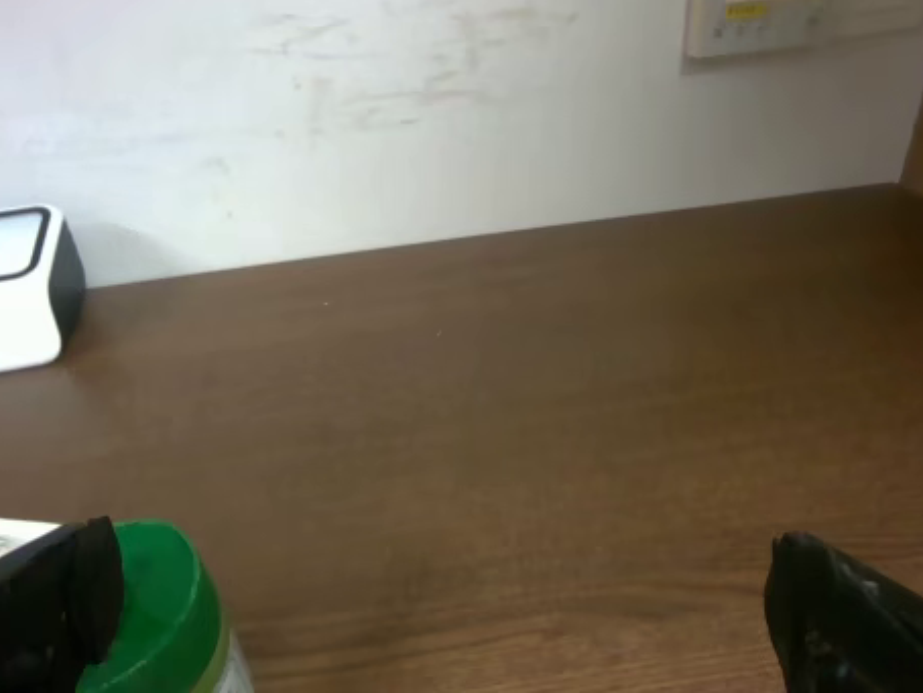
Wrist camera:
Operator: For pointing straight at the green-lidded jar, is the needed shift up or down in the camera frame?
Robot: In the camera picture, the vertical way to aim at the green-lidded jar is down.
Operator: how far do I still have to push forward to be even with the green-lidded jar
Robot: Counting only the direction the gripper points, the green-lidded jar is ahead of the jaw tips by 6.0 centimetres.
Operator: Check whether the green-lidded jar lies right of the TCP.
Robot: No
